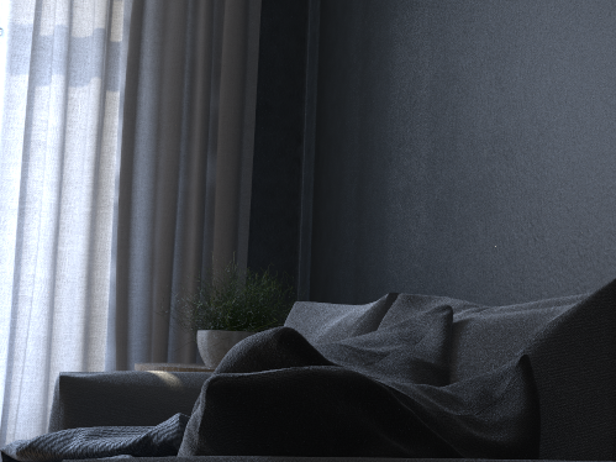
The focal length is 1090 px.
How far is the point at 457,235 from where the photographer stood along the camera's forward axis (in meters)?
2.58

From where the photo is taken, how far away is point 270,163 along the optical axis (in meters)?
4.34

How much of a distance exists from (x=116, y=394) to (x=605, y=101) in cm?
150

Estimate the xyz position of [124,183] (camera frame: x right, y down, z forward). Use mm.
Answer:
(-672, -174, 3991)

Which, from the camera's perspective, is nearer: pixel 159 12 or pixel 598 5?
pixel 598 5

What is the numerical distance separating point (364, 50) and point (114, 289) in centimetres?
129

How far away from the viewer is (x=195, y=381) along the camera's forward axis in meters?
2.89

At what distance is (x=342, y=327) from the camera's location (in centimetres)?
220

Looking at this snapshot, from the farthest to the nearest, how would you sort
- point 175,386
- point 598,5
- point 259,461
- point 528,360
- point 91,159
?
1. point 91,159
2. point 175,386
3. point 598,5
4. point 528,360
5. point 259,461

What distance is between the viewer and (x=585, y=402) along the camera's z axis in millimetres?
1216

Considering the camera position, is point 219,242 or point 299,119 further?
point 299,119

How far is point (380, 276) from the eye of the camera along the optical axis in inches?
126

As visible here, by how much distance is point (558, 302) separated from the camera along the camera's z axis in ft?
4.66

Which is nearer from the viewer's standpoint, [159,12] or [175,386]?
[175,386]

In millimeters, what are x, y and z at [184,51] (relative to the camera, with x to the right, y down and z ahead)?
(-464, -675, 4079)

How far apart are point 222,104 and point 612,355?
3.03m

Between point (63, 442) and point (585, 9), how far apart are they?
1.42 m

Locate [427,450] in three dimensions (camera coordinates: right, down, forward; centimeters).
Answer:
(12, 22, 110)

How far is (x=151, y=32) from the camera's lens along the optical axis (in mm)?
4105

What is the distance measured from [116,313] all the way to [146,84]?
85 cm

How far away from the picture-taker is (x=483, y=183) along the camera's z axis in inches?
95.7

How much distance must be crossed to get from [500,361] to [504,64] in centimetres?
117

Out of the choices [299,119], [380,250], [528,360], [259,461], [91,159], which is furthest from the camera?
[299,119]
